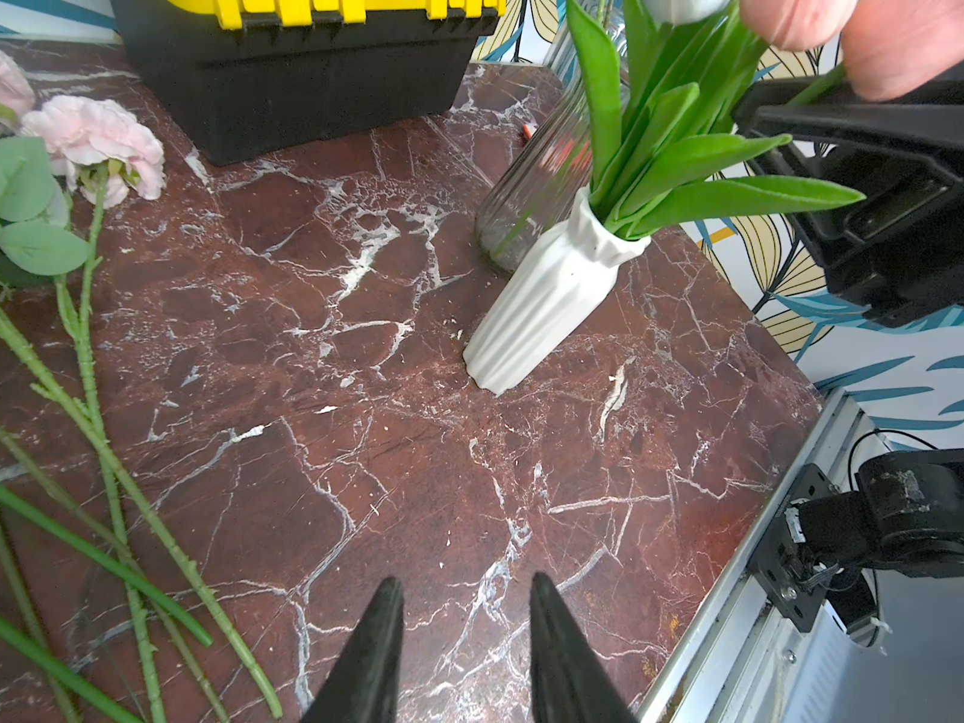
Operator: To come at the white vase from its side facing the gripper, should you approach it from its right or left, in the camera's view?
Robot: left
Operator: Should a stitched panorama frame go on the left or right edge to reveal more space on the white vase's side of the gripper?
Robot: right
